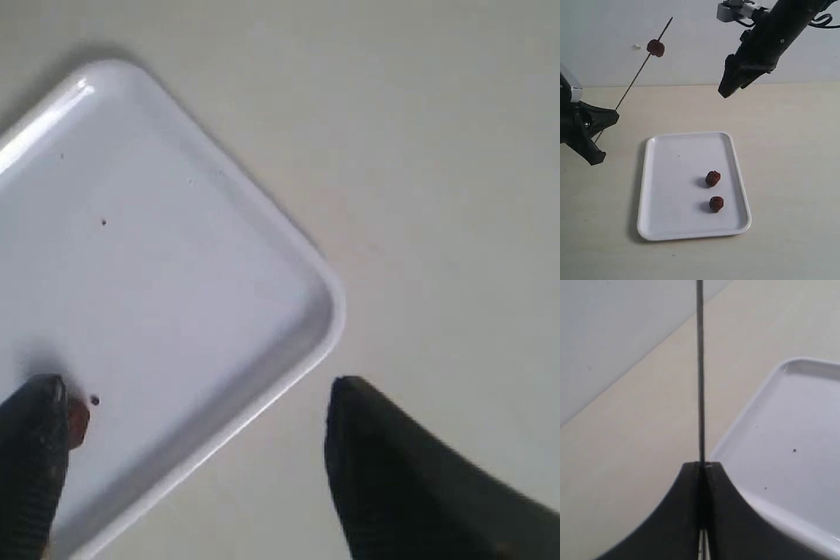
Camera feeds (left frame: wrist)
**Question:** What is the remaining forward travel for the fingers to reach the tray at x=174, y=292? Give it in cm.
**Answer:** About 16.0cm.

